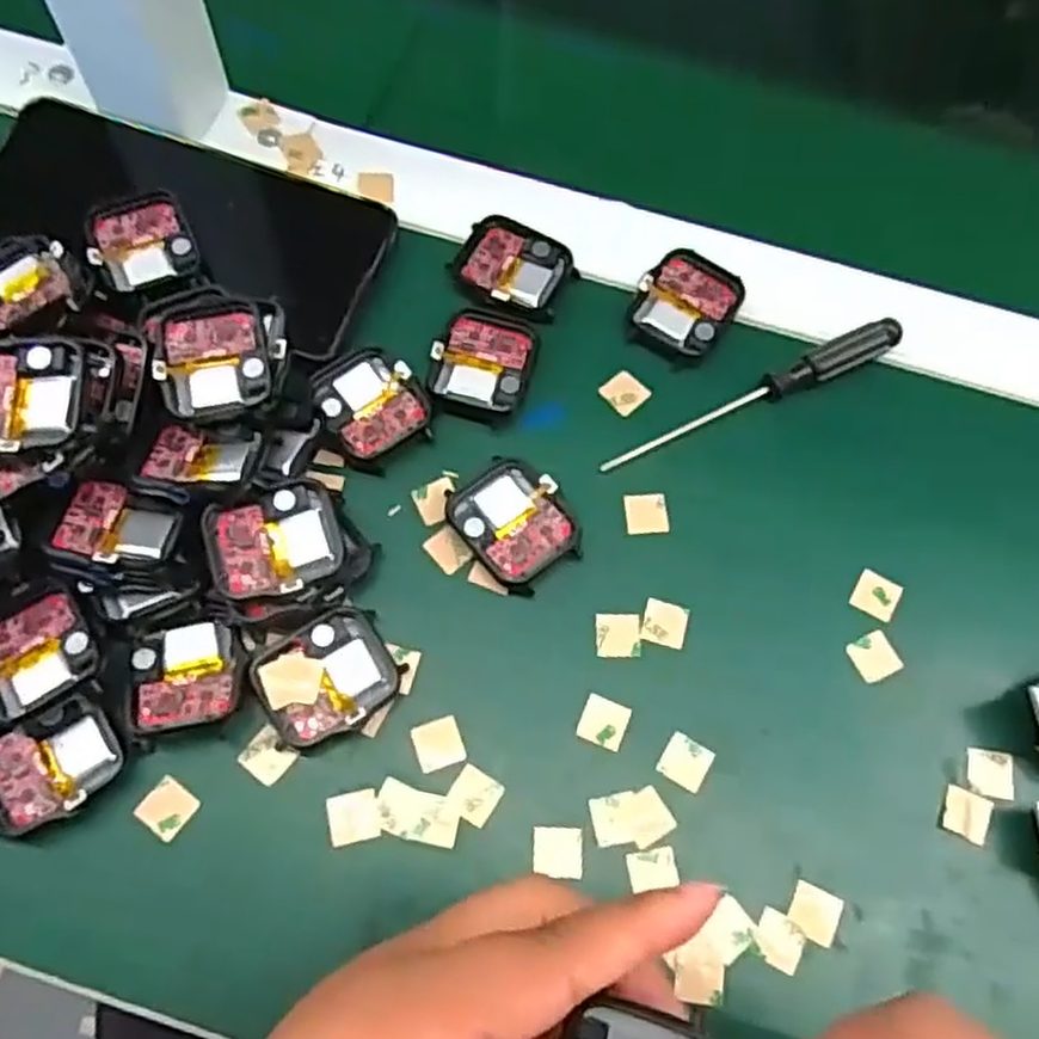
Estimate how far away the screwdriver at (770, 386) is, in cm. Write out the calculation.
Edge pixels: (599, 467), (902, 328)
Real size across the view: about 12.9 cm
Size in the image = sqrt((902 - 599)^2 + (467 - 328)^2) = 333 px
Focal length: about 900 px
Distance from the camera = focal length * real size / size in the image = 900 * 12.9 / 333 = 34.9 cm
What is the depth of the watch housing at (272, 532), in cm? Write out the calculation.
Edge pixels: (207, 561), (340, 527)
Real size across the view: about 4.6 cm
Size in the image = sqrt((340 - 207)^2 + (561 - 527)^2) = 137 px
Distance from the camera = focal length * real size / size in the image = 900 * 4.6 / 137 = 30.2 cm
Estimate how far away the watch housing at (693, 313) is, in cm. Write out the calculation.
Edge pixels: (707, 259), (655, 351)
Real size across the view: about 4.3 cm
Size in the image = sqrt((707 - 655)^2 + (351 - 259)^2) = 106 px
Distance from the camera = focal length * real size / size in the image = 900 * 4.3 / 106 = 36.5 cm
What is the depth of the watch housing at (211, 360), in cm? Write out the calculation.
Edge pixels: (151, 360), (272, 360)
Real size across the view: about 4.2 cm
Size in the image = 272 - 151 = 121 px
Distance from the camera = focal length * real size / size in the image = 900 * 4.2 / 121 = 31.2 cm
